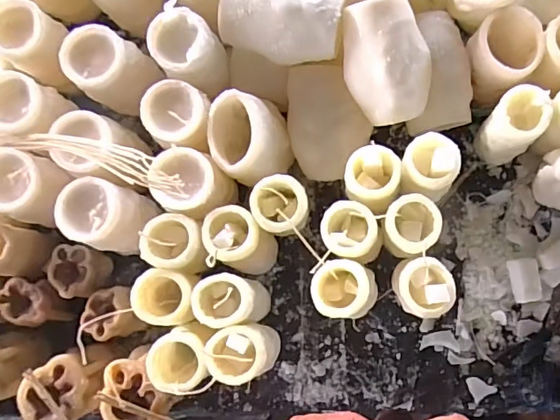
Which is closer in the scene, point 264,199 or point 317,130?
point 264,199

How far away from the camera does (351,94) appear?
0.49 metres

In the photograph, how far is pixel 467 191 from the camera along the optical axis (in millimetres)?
520

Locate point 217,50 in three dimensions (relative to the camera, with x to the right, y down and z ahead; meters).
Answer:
(-0.058, -0.156, 0.499)

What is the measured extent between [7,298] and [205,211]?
0.23 m

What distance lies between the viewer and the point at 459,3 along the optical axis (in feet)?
1.51

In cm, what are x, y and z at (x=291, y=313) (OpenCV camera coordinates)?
(1.4, 11.4, 53.7)

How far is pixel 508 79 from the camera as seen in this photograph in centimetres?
45.6

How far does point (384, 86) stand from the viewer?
46.1 centimetres

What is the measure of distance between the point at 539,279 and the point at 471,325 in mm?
87

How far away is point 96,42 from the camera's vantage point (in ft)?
1.65

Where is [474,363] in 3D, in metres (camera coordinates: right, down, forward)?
(0.206, 0.163, 0.488)

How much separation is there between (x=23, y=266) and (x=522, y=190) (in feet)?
1.72

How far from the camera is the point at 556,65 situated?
0.44 metres

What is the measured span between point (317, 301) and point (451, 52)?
0.28 m

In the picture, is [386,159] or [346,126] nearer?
[386,159]

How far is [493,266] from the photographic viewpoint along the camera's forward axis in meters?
0.49

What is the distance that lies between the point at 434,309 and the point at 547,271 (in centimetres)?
15.9

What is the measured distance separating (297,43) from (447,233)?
0.823ft

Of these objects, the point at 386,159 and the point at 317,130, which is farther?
the point at 317,130

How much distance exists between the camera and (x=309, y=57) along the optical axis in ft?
1.56
